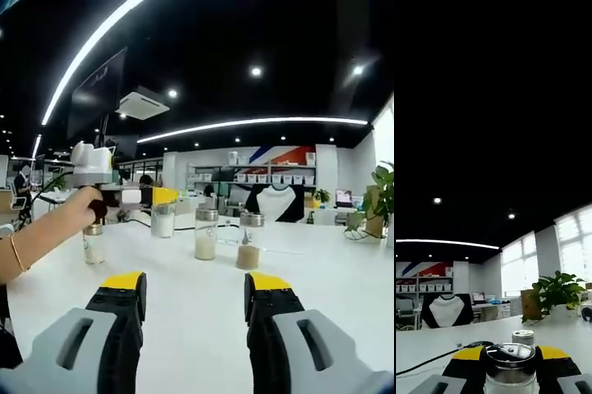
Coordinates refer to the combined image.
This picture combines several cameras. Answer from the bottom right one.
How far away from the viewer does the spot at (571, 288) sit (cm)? 70.9 cm
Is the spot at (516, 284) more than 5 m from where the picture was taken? no
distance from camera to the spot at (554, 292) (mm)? 778 mm
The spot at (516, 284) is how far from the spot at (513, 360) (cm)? 369.2 cm
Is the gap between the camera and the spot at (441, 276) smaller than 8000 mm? yes
